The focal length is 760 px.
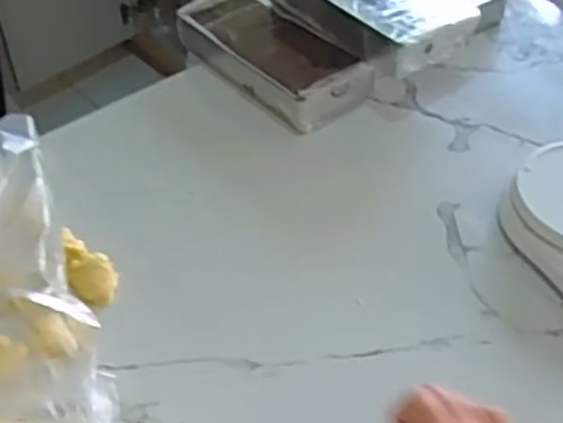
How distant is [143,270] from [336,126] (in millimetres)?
239

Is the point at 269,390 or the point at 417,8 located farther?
the point at 417,8

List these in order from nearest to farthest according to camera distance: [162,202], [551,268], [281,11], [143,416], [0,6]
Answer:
[143,416], [551,268], [162,202], [281,11], [0,6]

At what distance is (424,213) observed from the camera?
645mm

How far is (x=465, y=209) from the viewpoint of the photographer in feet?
2.112

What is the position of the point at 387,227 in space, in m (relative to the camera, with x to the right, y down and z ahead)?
(0.089, 0.013, 0.638)

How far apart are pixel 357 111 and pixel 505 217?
0.192 m

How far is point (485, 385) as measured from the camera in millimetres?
526

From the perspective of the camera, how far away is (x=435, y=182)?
669 millimetres

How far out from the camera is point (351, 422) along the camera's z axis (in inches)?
20.04

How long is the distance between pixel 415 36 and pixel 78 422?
434mm

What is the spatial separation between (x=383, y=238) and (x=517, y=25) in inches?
13.86

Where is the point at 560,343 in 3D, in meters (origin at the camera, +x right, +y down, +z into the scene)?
(0.200, 0.094, 0.548)

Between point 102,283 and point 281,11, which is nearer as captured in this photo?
point 102,283

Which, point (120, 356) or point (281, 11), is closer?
point (120, 356)

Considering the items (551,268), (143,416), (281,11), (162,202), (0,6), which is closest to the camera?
(143,416)

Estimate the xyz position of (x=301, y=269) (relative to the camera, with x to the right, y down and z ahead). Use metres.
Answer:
(0.016, 0.046, 0.609)

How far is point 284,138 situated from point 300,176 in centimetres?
5.2

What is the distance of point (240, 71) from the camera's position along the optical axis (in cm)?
75.7

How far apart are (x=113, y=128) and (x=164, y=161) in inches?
2.63

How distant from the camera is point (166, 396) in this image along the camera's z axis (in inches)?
20.58

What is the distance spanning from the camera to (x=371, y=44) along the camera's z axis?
27.74 inches

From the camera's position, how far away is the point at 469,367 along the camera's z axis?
21.01 inches
